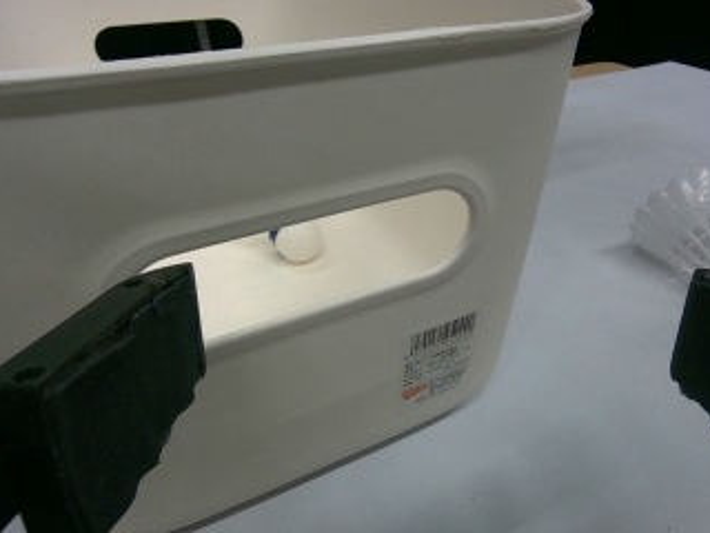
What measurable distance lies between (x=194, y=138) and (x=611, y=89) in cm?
55.8

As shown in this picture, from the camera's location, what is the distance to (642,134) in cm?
42.3

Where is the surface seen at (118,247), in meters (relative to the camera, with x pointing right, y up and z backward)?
(-0.048, 0.004, -0.102)

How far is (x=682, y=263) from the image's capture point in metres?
0.250

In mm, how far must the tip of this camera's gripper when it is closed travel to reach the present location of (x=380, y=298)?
33

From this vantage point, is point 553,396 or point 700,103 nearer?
point 553,396

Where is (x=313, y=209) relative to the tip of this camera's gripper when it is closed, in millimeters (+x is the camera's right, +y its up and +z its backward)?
(-28, 21, -4)

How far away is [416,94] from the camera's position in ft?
0.365

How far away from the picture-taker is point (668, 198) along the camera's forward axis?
9.82 inches

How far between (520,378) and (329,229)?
14.3cm

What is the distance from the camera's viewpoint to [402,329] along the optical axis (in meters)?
0.156

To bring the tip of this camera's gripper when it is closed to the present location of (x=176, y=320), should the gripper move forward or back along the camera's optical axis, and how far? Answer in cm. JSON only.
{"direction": "back", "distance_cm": 3.6}

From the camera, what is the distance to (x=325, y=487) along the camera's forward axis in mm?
180

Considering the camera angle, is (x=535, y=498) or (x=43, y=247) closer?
(x=43, y=247)

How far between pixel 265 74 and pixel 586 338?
0.202 meters

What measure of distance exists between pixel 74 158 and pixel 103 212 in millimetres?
11

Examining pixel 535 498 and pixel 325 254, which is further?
pixel 325 254

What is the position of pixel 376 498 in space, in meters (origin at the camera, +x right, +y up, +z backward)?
(0.008, -0.085, -0.175)

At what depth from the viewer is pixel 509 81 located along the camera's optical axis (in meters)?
0.120

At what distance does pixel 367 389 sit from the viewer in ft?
0.539

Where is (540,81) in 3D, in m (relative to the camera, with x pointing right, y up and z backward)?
(0.049, 0.049, -0.124)

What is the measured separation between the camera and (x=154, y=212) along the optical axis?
10.1 cm

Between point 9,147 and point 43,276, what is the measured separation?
0.026 meters

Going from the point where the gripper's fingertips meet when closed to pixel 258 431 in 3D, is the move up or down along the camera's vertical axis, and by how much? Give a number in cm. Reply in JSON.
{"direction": "down", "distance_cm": 4.4}

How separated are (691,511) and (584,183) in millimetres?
249

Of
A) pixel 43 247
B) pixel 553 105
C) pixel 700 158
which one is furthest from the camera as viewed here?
pixel 700 158

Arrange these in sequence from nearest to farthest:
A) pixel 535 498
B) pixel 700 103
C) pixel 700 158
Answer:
pixel 535 498
pixel 700 158
pixel 700 103
